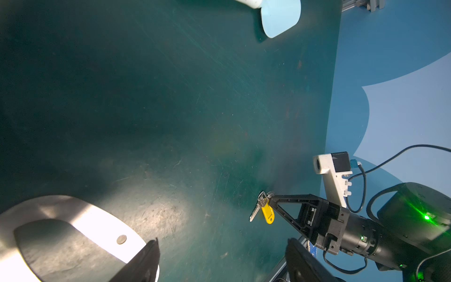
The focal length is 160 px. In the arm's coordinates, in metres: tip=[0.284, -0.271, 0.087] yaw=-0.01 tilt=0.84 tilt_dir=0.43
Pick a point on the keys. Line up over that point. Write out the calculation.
Keys: pixel (265, 208)
Spot straight below the gripper: (160, 208)
Offset right in the picture ~ 0.185 m
Offset up in the picture ~ -0.060 m
Picture right, in the arm's axes = (cos(yaw), sin(yaw)) = (cos(-0.01), sin(-0.01)) = (1.000, -0.010)
Picture up, in the arm's axes = (-sin(yaw), cos(yaw)) = (0.010, 1.000)
Move = offset right * picture right + offset up * picture up = 0.185 * (1.000, -0.010) + (-0.060) * (0.010, 1.000) = (0.184, -0.062) m
Goal = tip + move = (0.284, -0.271) + (0.184, -0.062) = (0.468, -0.333) m
Distance to move = sqrt(0.184**2 + (-0.062)**2) = 0.194 m
Lined up before the move (within 0.02 m)? 0.194 >= 0.02, so no
